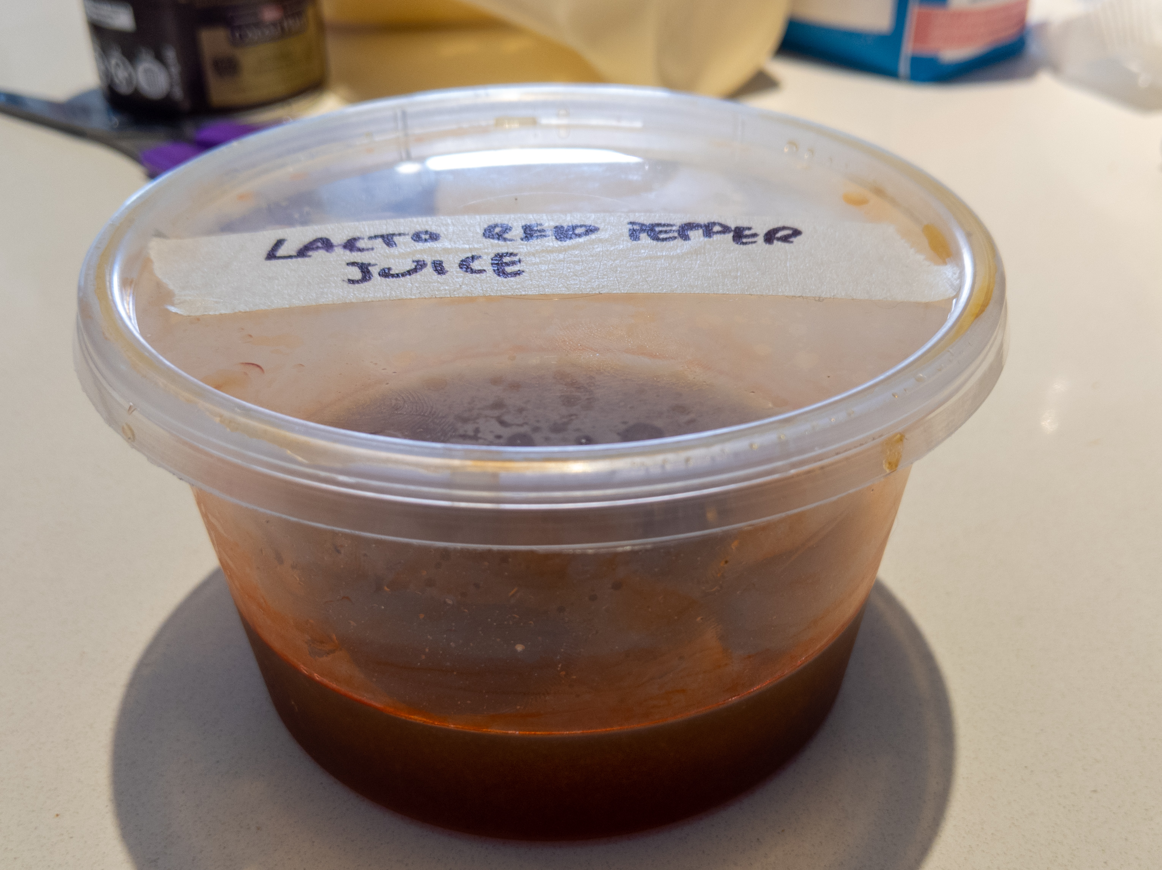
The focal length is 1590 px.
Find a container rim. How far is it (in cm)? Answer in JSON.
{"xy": [529, 475], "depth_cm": 17.1}
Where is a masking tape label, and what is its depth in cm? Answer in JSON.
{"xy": [544, 260], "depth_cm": 22.6}
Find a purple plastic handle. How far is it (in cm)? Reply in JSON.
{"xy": [193, 147], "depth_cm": 34.9}
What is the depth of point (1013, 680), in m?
0.225
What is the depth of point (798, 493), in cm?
17.7
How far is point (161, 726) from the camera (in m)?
0.218
